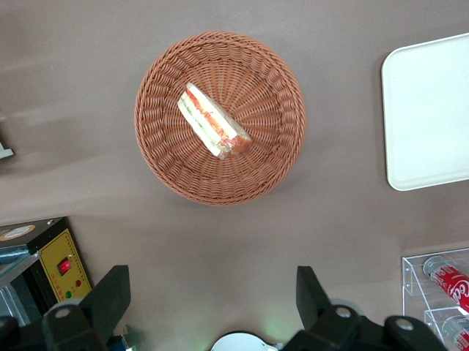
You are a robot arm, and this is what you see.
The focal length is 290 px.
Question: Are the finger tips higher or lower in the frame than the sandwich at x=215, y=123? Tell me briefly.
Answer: In the frame, the finger tips appear lower than the sandwich at x=215, y=123.

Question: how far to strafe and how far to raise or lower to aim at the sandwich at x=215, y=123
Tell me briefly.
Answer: 1.9 centimetres to the left and 9.2 centimetres up, roughly.

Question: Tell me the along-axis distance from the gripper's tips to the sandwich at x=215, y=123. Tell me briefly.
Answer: Roughly 29.0 centimetres.

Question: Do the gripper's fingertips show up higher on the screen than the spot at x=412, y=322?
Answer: Yes.

